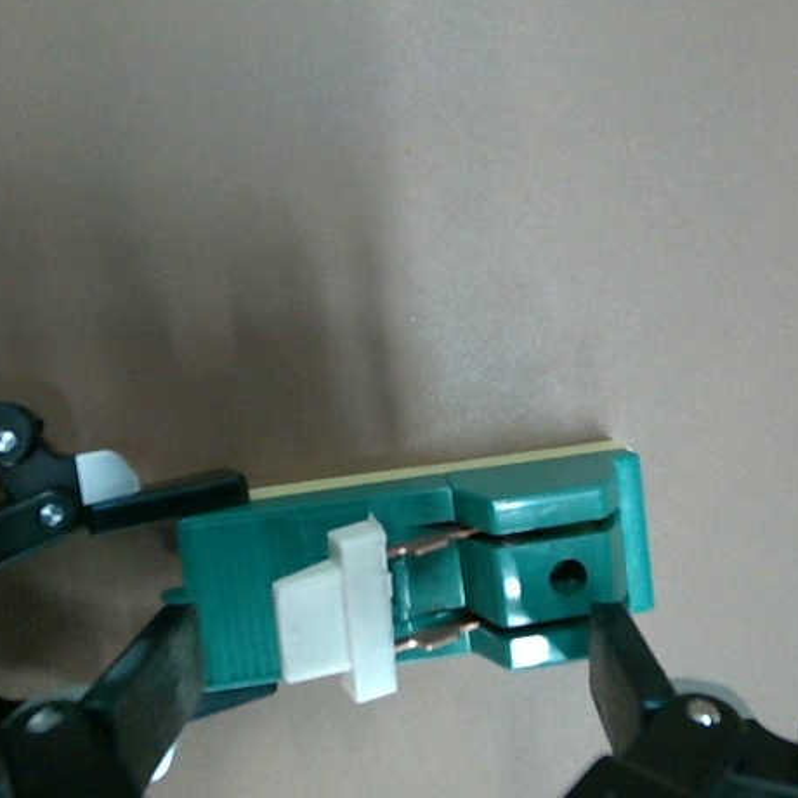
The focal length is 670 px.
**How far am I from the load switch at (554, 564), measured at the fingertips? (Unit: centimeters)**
Roughly 4.3 centimeters.

